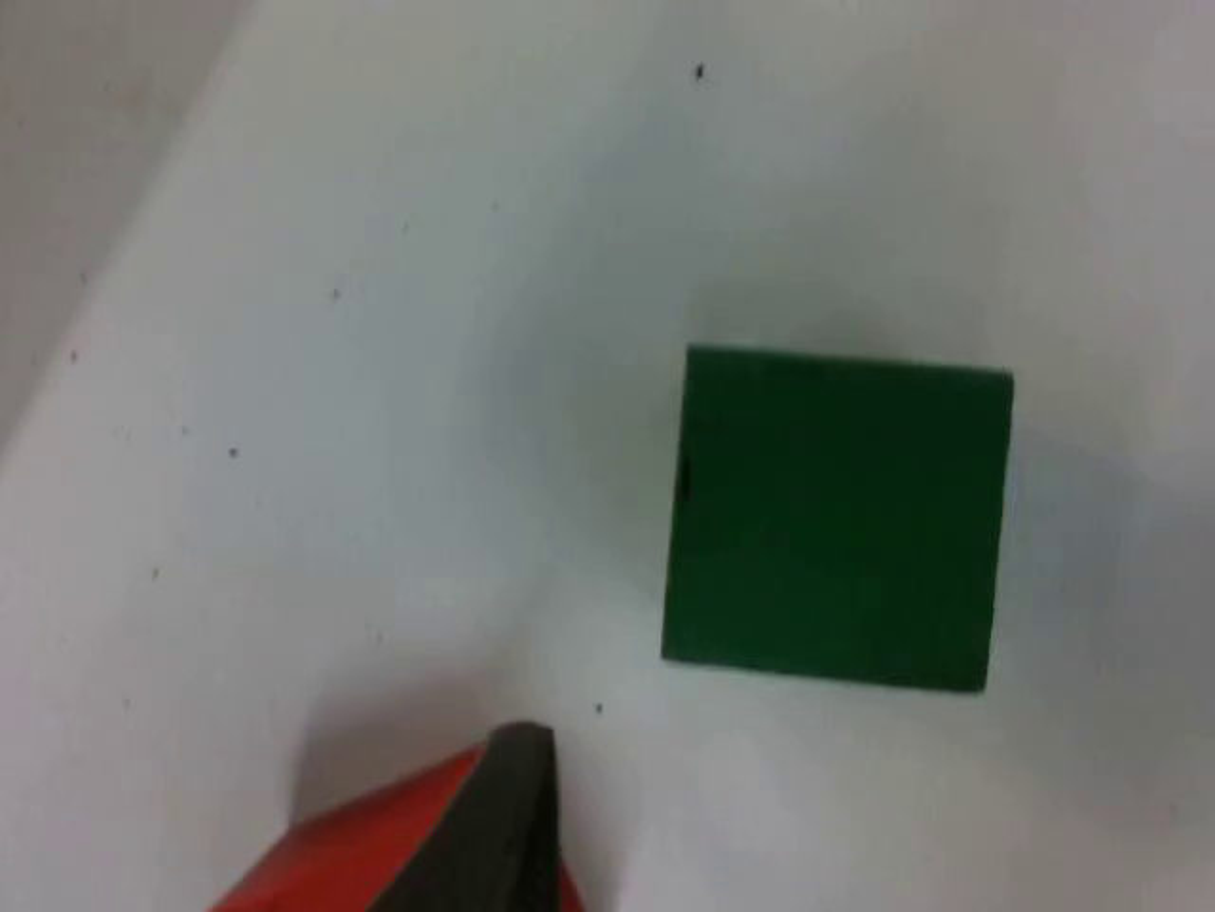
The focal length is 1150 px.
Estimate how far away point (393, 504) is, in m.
0.234
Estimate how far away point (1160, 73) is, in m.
0.221
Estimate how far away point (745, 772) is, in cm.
23.0
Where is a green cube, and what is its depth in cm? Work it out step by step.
Position in the image: (836, 515)
Endpoints: (675, 504), (1000, 533)
Span in the image = √((1000 − 675)² + (533 − 504)²) = 326 px
True span ≈ 4.9 cm
Depth = focal length × true span / span in the image = 1150 × 4.9 / 326 = 17.3 cm
